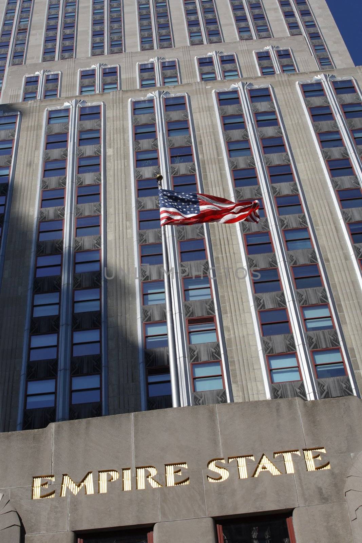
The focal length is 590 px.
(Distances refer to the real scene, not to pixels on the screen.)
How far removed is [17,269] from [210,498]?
92.1 feet

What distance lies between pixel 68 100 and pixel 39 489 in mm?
43459

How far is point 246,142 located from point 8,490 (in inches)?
1475

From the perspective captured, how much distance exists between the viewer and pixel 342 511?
71.2 ft

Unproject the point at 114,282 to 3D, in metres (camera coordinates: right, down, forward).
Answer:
(-4.97, 0.79, 43.97)

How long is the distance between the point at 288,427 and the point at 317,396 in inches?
585

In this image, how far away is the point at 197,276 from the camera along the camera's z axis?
1708 inches

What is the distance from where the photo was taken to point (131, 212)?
47594 millimetres

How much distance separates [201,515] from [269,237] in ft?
88.2

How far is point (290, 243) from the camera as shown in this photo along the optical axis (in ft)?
148

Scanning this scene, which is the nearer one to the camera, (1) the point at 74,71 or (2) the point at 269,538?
(2) the point at 269,538

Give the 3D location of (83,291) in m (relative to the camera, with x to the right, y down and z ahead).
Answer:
(-7.18, 1.47, 43.78)

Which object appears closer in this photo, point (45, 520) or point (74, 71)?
point (45, 520)

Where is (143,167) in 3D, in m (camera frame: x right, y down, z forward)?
(-3.20, -8.95, 50.72)

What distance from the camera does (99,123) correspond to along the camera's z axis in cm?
5506

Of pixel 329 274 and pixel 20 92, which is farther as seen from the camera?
pixel 20 92

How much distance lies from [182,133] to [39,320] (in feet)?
71.8

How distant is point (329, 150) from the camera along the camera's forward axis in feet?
166

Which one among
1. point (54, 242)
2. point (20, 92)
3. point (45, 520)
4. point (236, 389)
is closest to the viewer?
point (45, 520)

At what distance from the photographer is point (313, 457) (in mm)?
22688

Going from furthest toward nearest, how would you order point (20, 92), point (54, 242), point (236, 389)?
point (20, 92) > point (54, 242) > point (236, 389)

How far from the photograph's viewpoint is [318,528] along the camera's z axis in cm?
2153

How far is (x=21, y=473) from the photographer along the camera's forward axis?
22750 millimetres
